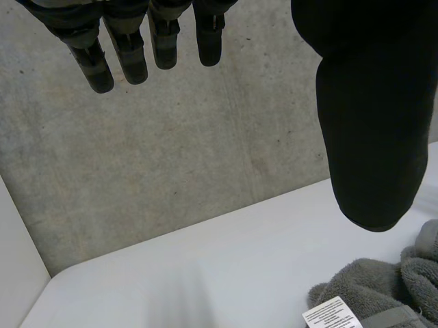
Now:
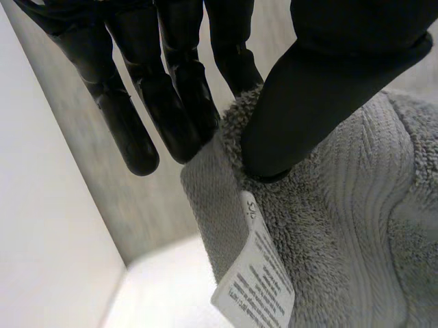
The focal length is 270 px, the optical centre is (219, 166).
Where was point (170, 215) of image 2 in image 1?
[102, 226]
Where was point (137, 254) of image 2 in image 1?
[64, 265]
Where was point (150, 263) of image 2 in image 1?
[76, 275]
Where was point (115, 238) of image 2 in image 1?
[40, 247]
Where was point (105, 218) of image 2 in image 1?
[29, 227]
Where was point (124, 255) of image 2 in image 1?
[50, 265]
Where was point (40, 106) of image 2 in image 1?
out of view
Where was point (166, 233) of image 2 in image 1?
[97, 244]
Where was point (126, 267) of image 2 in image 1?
[51, 278]
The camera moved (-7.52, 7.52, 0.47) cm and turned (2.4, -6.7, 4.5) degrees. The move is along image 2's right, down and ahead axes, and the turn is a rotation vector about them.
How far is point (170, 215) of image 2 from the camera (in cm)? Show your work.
Same point in image 1: (102, 226)
Lens distortion: small
Without the rotation = (102, 226) rotated by (-2.4, 6.7, -4.5) degrees = (142, 243)
Shift in x = 142 - 170 = -28 px
Pixels from centre = 142 - 219 = -77 px
Depth = (focal length * move right - pixels from centre * move ahead) / shift = (270 * (-7.52) - (-77) * 0.47) / (-28) = (-2030.4 - (-36.19)) / (-28) = -1994.21 / (-28) = 71.2 cm
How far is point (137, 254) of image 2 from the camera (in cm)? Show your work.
Same point in image 1: (64, 265)
Lens distortion: small
Without the rotation = (64, 265) rotated by (-2.4, 6.7, -4.5) degrees = (109, 282)
Shift in x = 109 - 137 = -28 px
Pixels from centre = 109 - 219 = -110 px
Depth = (focal length * move right - pixels from centre * move ahead) / shift = (270 * (-7.52) - (-110) * 0.47) / (-28) = (-2030.4 - (-51.7)) / (-28) = -1978.7 / (-28) = 70.7 cm
